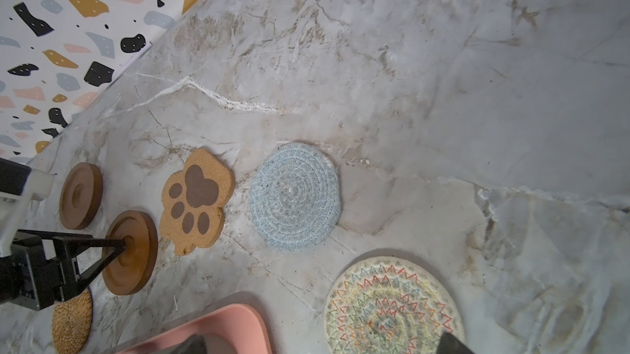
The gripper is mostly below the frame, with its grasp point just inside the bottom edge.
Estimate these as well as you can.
Tell me how much farther the gripper must advance to line up with the patterned coaster @ (x=387, y=328).
Answer:
6.9 cm
Could you work out how far sideways the hand must move to line up with the patterned coaster @ (x=387, y=328)?
Answer:
right 5.2 cm
